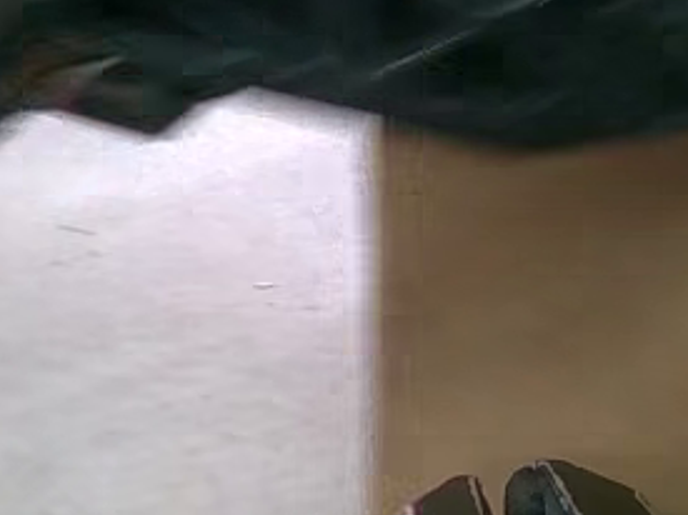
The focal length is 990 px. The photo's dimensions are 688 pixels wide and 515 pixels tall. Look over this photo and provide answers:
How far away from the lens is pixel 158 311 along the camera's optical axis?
8.74 inches

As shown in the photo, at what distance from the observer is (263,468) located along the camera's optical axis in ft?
0.609

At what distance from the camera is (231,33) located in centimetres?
9.4

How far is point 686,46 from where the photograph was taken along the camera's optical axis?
3.34 inches

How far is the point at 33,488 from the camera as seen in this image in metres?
0.187

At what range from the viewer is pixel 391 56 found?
0.087 metres

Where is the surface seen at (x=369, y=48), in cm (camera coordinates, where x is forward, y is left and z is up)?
(8.8, -0.2, 1.8)

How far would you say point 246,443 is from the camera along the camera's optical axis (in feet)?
0.627

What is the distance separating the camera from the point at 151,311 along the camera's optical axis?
222mm

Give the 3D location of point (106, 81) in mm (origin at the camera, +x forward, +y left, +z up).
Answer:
(110, 25, 18)

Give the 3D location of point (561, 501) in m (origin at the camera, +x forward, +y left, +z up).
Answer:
(0.079, -0.018, -0.020)

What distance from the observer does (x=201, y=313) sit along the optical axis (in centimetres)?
22.0
